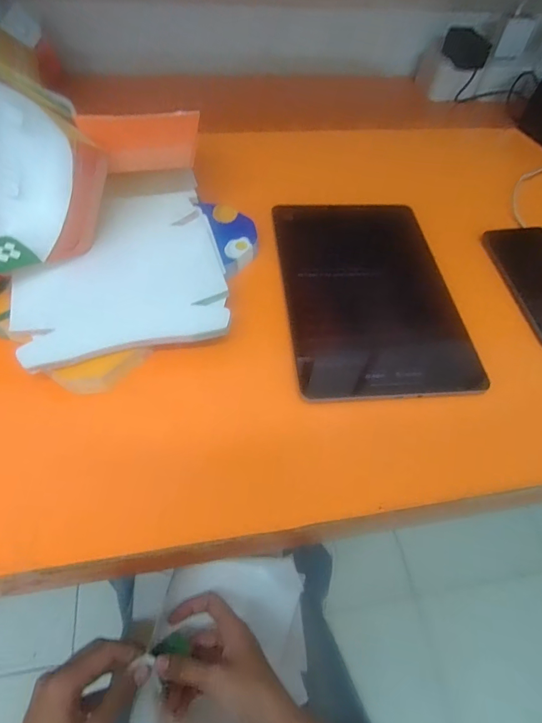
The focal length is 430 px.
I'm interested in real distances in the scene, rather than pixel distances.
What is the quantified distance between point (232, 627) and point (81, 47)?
77.7cm

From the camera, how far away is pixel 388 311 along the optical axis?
1.284 ft

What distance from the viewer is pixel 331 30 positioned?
69.9cm

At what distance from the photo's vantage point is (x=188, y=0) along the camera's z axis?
25.77 inches

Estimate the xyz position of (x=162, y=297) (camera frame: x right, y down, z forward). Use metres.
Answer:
(-0.096, -0.056, 0.376)

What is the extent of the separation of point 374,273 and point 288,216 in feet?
0.399

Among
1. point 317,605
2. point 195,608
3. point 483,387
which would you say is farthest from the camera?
point 317,605

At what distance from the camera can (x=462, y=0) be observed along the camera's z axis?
63.4cm

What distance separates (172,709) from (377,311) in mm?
382

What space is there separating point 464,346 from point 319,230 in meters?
0.192

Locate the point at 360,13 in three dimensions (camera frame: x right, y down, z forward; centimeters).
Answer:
(14.2, -55.6, 68.0)

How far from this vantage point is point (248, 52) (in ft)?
2.338

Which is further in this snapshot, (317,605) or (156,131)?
(317,605)

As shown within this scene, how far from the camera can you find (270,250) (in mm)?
441

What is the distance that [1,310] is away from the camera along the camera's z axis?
1.197 feet

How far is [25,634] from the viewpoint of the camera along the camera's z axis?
3.083 ft

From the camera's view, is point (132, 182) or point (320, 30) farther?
point (320, 30)

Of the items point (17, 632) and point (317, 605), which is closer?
point (317, 605)

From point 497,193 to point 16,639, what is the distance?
1.231 meters

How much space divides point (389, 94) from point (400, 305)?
521mm

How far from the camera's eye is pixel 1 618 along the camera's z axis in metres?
0.941

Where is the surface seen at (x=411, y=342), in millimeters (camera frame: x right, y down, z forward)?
(122, -17, 371)

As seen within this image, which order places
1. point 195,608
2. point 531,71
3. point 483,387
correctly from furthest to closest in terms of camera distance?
point 531,71, point 195,608, point 483,387
